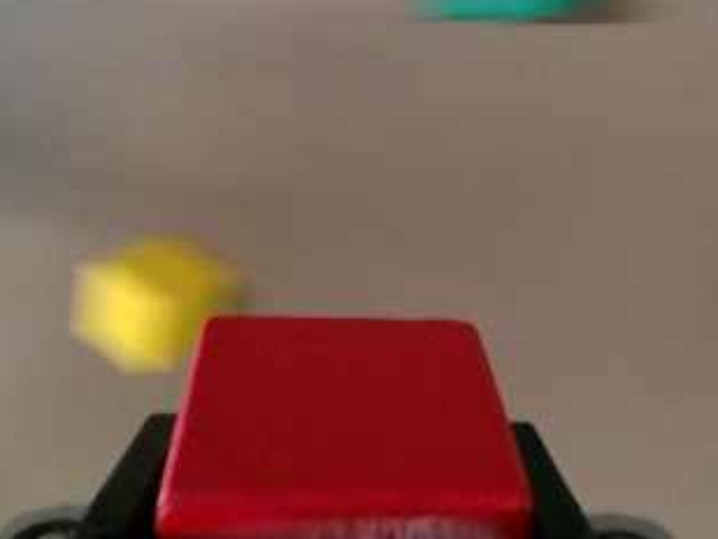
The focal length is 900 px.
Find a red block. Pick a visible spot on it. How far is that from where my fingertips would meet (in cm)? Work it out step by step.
Where the fingertips would meet: at (351, 465), depth ≈ 16.4 cm
Red block: at (345, 500), depth ≈ 12.0 cm
Forward = object depth − fingertip depth = 12.0 − 16.4 = -4.4 cm
Right of the fingertips ≈ 0.2 cm
Down from the fingertips ≈ -1.1 cm
Total distance = √(forward² + right² + down²) = √((-4.4)² + 0.2² + (-1.1)²) = 4.5 cm
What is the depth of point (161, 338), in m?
0.484
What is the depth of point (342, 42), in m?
0.423
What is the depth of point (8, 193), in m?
0.592
